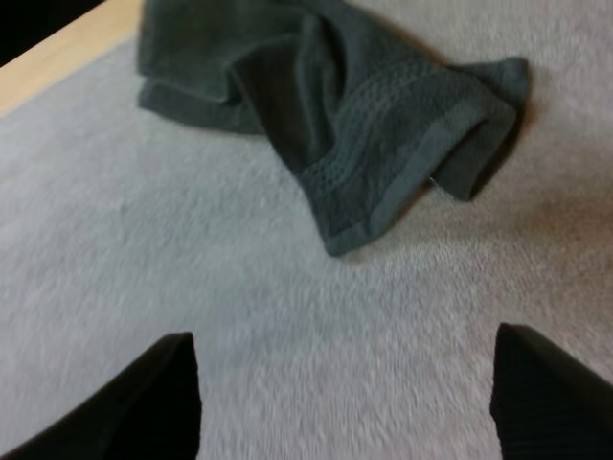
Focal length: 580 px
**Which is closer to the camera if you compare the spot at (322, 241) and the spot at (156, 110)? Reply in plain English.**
The spot at (322, 241), by the look of it.

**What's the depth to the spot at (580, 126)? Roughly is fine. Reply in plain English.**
Its depth is about 11in.

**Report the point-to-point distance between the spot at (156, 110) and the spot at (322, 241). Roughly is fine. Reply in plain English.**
I'd say 6in.

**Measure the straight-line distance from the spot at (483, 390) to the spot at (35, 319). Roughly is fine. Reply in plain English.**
Estimated: 12in.

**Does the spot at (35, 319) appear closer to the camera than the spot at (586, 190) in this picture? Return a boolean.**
False

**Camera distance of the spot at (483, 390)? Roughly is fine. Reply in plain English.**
Its depth is about 11in.

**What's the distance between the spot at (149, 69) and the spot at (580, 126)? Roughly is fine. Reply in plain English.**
Around 10in, point to point.

